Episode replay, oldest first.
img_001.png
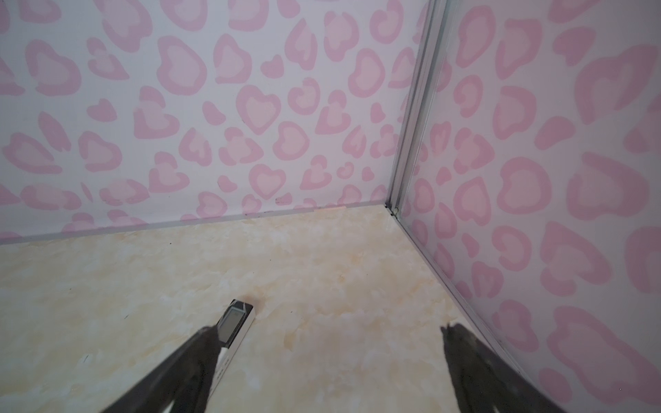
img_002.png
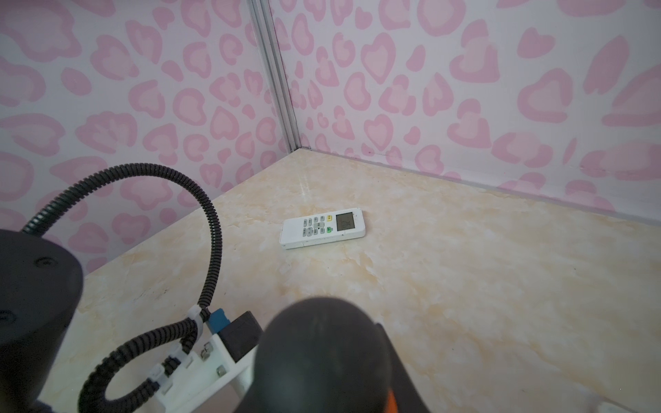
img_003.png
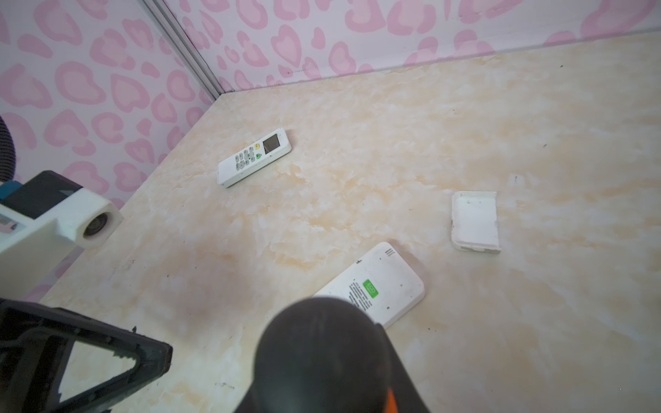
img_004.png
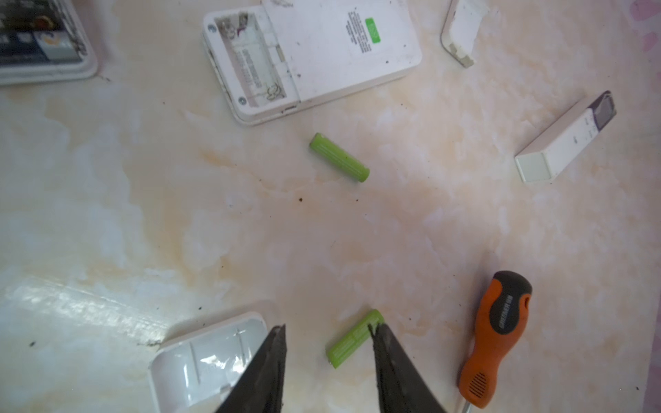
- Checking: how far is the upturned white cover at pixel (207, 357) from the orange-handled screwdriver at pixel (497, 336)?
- 0.204 m
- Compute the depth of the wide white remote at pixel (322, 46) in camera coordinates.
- 0.138 m
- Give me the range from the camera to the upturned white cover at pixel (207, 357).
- 0.125 m
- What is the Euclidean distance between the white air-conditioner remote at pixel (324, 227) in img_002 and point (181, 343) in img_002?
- 0.220 m
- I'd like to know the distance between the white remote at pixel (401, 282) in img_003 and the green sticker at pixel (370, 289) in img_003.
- 0.026 m
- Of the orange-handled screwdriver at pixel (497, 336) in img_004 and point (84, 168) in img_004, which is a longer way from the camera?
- the orange-handled screwdriver at pixel (497, 336) in img_004
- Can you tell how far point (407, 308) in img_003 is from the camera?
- 0.187 m
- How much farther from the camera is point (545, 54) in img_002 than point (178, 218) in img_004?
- 0.173 m
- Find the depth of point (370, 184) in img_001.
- 0.540 m
